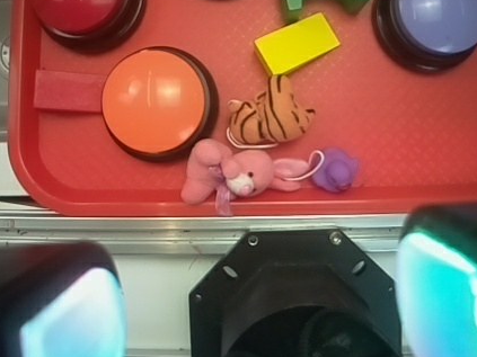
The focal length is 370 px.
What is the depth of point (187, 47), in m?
0.29
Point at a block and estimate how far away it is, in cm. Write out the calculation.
Position in the image: (297, 43)
Edges: (287, 26), (306, 63)
Size in the image = sqrt((306 - 287)^2 + (63 - 26)^2) = 42 px
Actual size ≈ 3.1 cm
Distance = focal length * actual size / size in the image = 370 * 3.1 / 42 = 27.3 cm
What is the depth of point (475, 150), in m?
0.29
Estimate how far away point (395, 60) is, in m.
0.29
